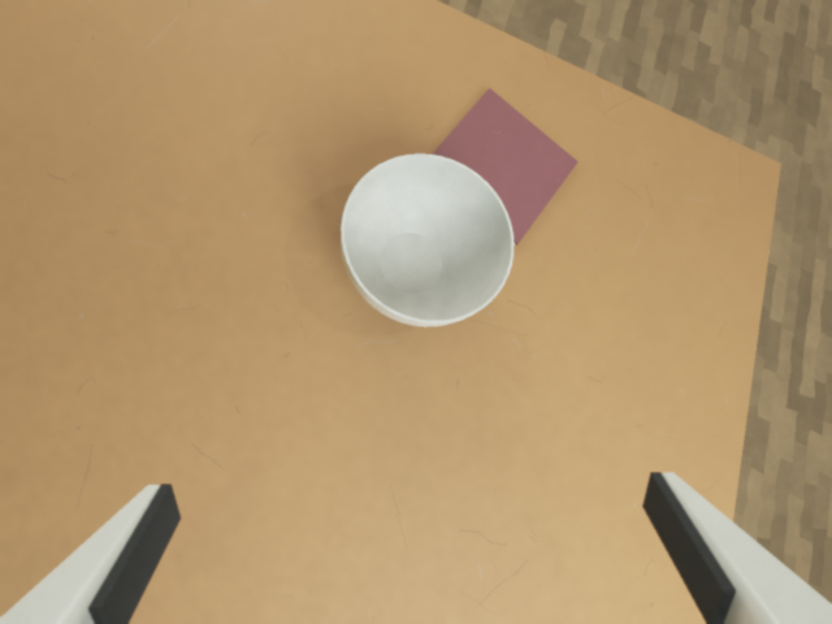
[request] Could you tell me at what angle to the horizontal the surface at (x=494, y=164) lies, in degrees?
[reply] 0
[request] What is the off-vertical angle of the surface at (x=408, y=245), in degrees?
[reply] 90
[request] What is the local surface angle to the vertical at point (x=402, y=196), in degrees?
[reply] 37
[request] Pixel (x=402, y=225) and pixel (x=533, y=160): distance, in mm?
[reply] 100
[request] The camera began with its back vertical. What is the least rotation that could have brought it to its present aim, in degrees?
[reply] 73
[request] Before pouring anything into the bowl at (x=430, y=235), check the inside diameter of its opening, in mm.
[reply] 84
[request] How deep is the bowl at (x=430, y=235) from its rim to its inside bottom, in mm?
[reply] 44
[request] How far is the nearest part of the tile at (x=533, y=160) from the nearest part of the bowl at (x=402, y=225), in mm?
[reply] 22
